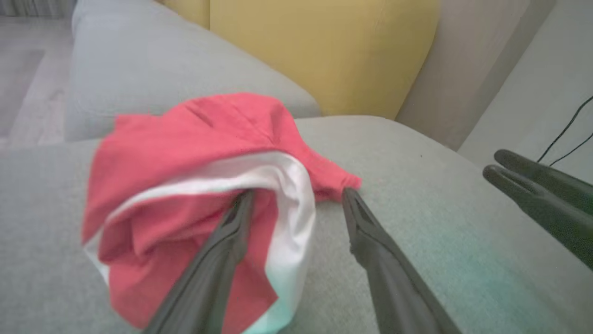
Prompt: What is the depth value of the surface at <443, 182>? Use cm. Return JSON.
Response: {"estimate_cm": 33}

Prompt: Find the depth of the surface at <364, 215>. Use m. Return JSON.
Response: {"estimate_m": 0.09}

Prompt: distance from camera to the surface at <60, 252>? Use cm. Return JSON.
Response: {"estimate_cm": 13}

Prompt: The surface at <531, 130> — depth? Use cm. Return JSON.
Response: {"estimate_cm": 68}

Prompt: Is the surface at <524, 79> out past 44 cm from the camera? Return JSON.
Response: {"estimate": true}

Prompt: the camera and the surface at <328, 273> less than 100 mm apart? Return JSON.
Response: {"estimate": false}

